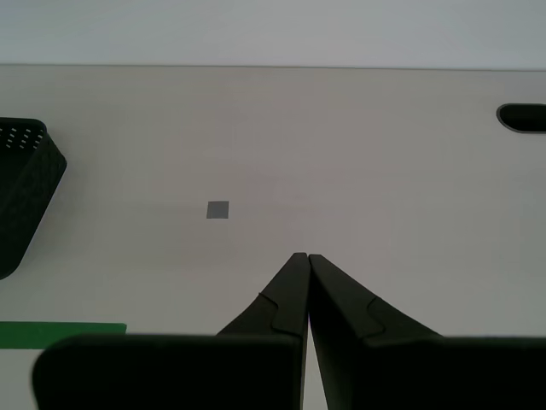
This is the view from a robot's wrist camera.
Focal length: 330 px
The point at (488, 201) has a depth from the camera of 0.404 m.
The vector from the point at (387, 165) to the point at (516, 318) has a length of 0.220 m.
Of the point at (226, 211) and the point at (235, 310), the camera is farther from the point at (226, 211).
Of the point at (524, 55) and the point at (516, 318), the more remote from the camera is the point at (524, 55).
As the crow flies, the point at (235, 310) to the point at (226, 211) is 0.119 m.
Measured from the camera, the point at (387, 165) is 0.435 m away.
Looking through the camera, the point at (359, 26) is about 0.477 m away.
